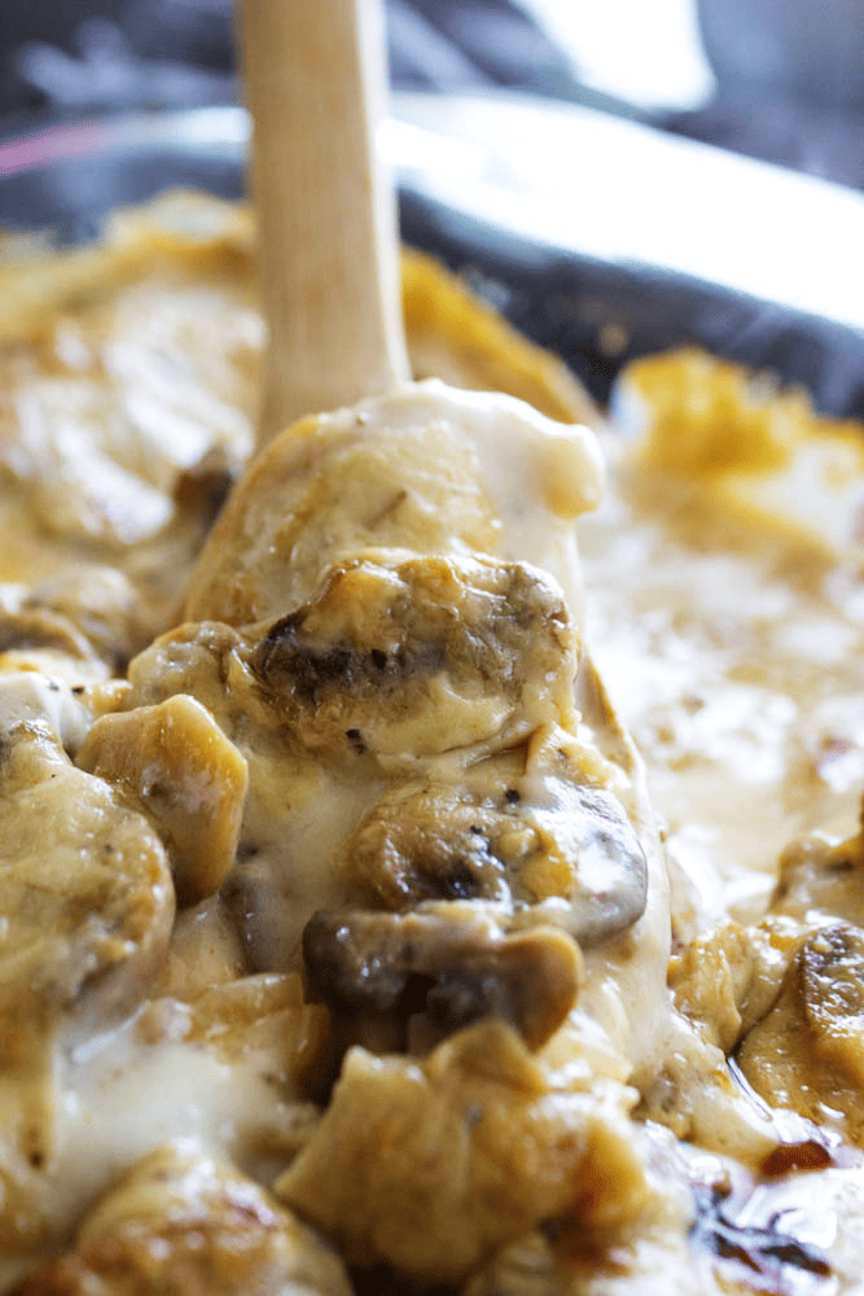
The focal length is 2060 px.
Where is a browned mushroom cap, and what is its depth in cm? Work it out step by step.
Position in the image: (421, 656)
Opposite edges: (255, 674), (574, 643)
Span in the image = √((574 − 255)² + (674 − 643)²) = 321 px
Physical span ≈ 3.2 cm
Distance from the camera = focal length × physical span / span in the image = 2060 × 3.2 / 321 = 20.5 cm
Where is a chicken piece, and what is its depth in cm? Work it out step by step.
Position in the image: (395, 498)
Opposite edges: (205, 548), (597, 451)
Span in the image = √((597 − 205)² + (548 − 451)²) = 404 px
Physical span ≈ 4.5 cm
Distance from the camera = focal length × physical span / span in the image = 2060 × 4.5 / 404 = 22.9 cm
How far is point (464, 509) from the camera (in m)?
0.227
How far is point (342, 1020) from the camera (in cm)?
18.8
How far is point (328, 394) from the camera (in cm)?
30.1
